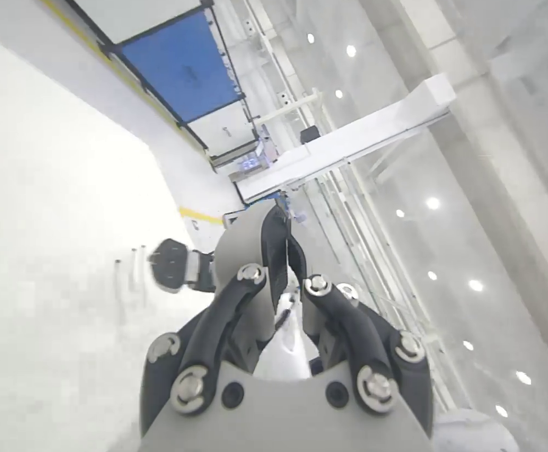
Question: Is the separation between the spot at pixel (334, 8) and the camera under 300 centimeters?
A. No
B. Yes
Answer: A

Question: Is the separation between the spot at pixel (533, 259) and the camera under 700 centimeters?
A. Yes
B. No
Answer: A

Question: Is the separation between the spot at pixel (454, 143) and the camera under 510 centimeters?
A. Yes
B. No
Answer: A

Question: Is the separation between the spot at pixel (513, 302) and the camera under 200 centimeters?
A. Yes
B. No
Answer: B

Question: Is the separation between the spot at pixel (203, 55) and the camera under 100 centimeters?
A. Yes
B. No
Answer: B

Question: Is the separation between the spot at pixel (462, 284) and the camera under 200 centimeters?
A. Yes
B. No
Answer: B

